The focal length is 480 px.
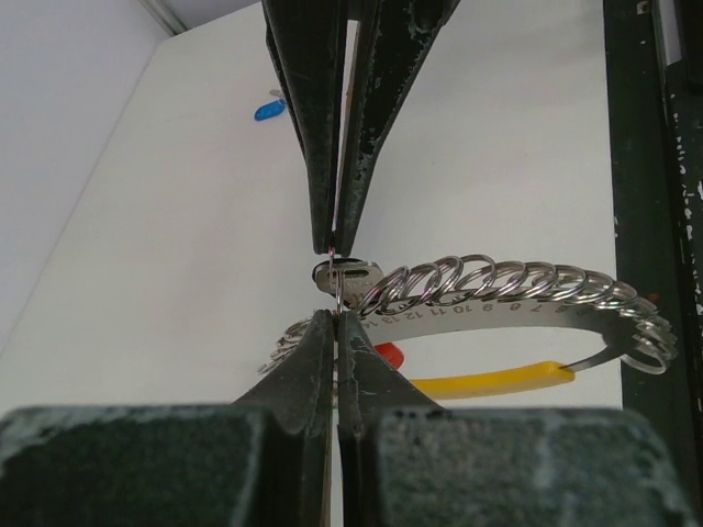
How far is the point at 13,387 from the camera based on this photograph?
55.4cm

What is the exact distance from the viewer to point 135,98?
2.564ft

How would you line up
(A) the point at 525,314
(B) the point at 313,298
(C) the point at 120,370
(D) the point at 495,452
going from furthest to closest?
(C) the point at 120,370 > (B) the point at 313,298 > (A) the point at 525,314 > (D) the point at 495,452

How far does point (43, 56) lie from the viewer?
2.185 ft

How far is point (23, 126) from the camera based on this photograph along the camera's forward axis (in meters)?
0.640

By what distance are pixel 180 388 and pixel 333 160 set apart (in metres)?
0.370

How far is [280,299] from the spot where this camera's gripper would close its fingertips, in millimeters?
288

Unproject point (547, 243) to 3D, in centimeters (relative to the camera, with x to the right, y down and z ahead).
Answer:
(14.0, -1.5, 34.1)

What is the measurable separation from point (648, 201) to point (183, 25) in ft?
2.765

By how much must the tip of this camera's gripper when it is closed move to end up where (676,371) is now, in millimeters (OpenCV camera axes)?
(193, 44, 126)

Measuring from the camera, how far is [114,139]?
2.435 feet

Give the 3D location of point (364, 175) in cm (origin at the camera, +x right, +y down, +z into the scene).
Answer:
(0.3, -2.5, 13.3)

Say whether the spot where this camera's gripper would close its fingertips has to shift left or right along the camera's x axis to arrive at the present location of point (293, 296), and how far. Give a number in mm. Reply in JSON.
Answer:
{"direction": "left", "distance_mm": 47}

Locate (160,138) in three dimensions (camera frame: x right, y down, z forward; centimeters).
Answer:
(-27.5, -18.0, 67.8)

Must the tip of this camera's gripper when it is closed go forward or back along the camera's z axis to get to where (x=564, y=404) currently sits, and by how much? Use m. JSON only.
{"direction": "forward", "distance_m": 0.139}

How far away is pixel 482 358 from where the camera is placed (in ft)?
1.059

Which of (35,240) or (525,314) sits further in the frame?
(35,240)

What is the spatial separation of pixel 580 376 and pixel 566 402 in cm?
1.9

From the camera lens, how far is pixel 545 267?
5.47 inches

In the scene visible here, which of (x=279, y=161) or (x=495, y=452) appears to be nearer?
(x=495, y=452)

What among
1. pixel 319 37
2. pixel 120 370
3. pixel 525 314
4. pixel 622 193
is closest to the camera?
pixel 319 37

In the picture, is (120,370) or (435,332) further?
(120,370)

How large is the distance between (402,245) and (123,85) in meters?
0.639

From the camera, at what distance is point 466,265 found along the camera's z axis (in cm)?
15.5

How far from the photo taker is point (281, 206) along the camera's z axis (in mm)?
490

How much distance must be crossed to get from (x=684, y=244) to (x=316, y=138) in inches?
11.25

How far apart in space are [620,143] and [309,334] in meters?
0.342
